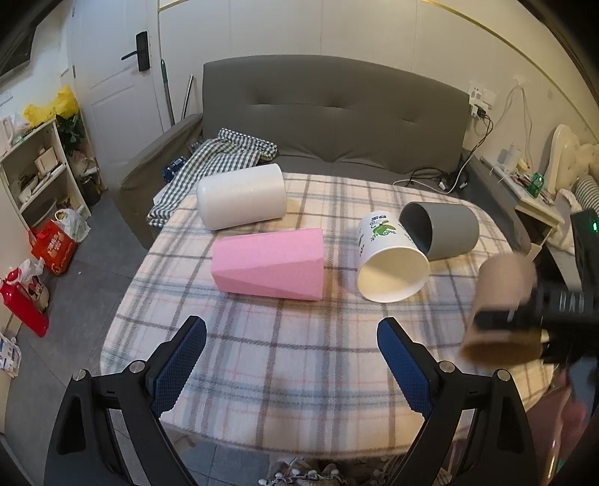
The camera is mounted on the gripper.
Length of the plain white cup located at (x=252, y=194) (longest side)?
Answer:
Looks like 0.103 meters.
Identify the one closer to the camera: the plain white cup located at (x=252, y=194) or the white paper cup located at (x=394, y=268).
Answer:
I'd say the white paper cup.
